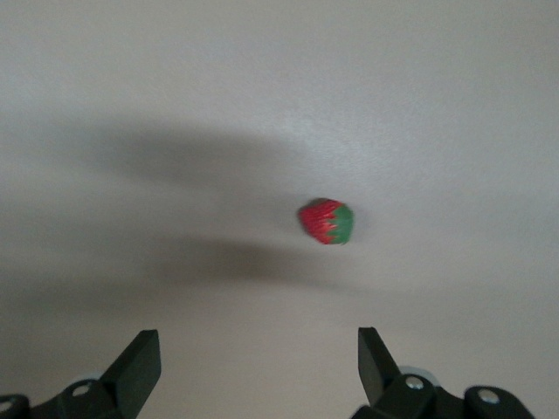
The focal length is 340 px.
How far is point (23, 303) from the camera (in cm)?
25.2
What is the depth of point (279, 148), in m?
0.243
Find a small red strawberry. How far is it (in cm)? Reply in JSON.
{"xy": [327, 218], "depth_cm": 22.7}
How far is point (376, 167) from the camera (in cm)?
25.0
